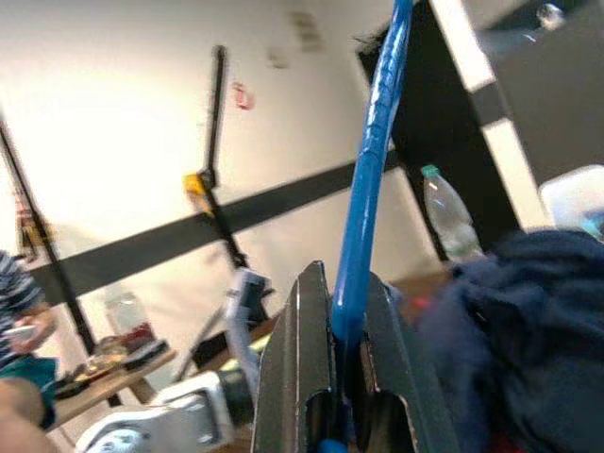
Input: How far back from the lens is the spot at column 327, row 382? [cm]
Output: 6.4 centimeters
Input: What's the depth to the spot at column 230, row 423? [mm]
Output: 300 millimeters
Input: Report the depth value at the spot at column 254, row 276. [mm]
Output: 367 millimeters
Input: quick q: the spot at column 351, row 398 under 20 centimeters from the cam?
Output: yes
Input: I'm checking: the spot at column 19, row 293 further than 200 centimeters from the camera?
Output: no
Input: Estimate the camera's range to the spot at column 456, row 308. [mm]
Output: 437 millimeters
